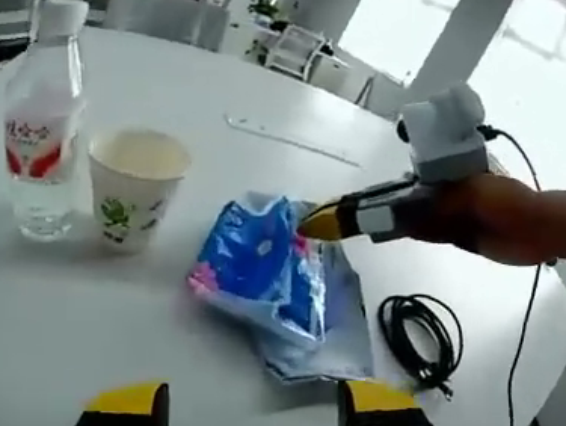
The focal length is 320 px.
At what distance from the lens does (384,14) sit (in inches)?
141.19

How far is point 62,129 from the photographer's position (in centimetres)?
15.3

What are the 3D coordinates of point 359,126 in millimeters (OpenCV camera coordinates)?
(237, -267, 936)

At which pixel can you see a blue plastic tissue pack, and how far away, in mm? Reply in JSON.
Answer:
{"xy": [267, 280], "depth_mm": 233}

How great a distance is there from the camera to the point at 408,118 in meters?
0.244

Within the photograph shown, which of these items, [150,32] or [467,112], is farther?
[150,32]

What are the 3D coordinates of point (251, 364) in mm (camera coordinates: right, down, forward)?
(-21, 106, 205)

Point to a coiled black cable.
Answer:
[423,336]

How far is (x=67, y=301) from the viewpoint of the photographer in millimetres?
173

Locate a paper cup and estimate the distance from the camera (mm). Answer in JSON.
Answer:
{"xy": [135, 188], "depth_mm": 186}

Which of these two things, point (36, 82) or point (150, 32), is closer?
point (36, 82)

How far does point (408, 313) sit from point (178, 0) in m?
1.108

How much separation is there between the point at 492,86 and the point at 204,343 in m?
3.130

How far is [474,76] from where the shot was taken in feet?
8.001

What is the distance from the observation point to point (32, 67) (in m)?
0.125

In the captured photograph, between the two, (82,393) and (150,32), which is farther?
(150,32)

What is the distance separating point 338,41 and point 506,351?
15.891 ft

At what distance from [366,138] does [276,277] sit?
2.320 ft

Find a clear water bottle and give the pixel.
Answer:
(46, 126)

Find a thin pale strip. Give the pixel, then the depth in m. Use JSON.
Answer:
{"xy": [290, 139], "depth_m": 0.568}

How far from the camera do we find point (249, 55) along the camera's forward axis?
317.7 centimetres

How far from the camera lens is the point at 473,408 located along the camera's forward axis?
0.863ft
